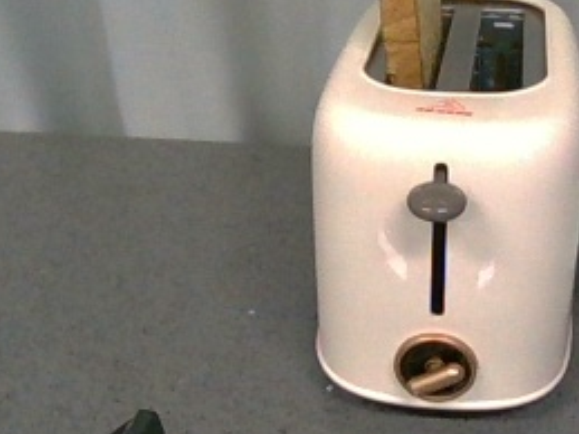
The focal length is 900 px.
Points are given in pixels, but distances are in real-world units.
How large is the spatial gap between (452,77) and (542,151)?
9.1cm

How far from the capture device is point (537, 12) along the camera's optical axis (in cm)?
51.9

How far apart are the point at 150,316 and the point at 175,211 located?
13.8 centimetres

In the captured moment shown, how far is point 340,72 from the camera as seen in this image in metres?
0.420

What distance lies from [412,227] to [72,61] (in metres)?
0.478

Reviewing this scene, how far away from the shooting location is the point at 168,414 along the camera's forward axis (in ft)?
1.548

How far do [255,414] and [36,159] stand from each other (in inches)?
15.38

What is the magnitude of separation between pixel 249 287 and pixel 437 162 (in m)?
0.230

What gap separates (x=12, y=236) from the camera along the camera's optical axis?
2.157ft

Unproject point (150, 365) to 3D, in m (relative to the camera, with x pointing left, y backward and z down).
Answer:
(0.075, -0.510, 0.083)

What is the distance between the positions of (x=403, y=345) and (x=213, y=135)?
39.1 centimetres

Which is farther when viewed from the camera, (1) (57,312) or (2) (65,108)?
(2) (65,108)

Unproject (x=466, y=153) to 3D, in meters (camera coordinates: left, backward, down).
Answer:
(-0.074, -0.368, -0.027)

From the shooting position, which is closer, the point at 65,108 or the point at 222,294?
the point at 222,294

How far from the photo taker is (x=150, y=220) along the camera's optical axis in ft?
2.178

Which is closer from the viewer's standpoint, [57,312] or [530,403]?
[530,403]

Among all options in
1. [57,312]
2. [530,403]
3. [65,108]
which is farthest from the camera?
[65,108]

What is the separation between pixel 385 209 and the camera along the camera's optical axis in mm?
385

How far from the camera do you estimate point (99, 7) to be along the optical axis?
0.743 meters

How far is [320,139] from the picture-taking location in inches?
15.76

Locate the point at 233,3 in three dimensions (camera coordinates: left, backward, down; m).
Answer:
(0.040, -0.711, -0.164)

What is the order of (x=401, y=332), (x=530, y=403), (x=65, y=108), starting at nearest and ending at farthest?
(x=401, y=332) → (x=530, y=403) → (x=65, y=108)

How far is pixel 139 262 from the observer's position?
0.612m
